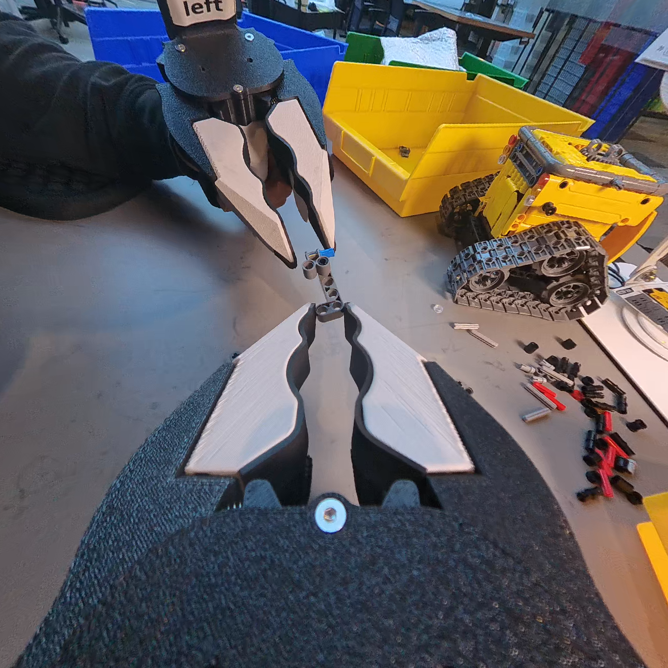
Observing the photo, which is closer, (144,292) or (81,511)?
(81,511)

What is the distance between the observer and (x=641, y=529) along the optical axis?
0.538 feet

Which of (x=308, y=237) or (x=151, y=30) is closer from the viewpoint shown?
(x=308, y=237)

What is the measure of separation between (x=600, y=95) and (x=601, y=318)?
523.6 cm

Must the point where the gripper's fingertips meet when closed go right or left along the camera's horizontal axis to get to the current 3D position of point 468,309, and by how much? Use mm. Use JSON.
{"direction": "right", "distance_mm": 127}

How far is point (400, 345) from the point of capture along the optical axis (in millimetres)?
104

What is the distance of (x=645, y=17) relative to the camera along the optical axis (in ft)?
9.679

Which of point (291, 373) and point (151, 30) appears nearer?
point (291, 373)

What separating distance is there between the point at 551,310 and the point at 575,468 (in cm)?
15.2

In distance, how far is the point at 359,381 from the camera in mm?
111

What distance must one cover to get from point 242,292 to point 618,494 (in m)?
0.299

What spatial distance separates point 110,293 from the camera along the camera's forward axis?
0.710 feet

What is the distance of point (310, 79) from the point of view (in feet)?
1.366

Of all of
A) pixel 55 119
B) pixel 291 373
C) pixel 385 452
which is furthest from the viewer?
pixel 55 119

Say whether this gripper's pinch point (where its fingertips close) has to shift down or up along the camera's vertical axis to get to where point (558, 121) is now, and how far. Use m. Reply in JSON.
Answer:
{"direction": "up", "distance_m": 0.283}

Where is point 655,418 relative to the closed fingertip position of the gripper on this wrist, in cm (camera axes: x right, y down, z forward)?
(25.2, 8.0, 6.7)

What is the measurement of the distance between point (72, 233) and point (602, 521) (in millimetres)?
448

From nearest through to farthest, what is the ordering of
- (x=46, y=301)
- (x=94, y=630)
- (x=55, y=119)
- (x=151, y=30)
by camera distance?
(x=94, y=630)
(x=46, y=301)
(x=55, y=119)
(x=151, y=30)

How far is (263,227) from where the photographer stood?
16.4 cm

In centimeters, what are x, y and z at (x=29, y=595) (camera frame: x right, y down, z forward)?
(-12.7, 10.9, 11.7)

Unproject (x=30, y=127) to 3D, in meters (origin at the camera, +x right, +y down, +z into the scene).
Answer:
(-0.252, -0.172, 0.233)

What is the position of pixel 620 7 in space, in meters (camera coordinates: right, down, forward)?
(3.166, -3.608, 3.101)

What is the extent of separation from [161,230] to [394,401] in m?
0.287

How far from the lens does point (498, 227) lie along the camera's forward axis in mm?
259

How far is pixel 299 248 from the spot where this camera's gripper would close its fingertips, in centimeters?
15.3

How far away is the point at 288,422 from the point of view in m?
0.074

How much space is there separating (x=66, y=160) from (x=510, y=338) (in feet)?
1.428
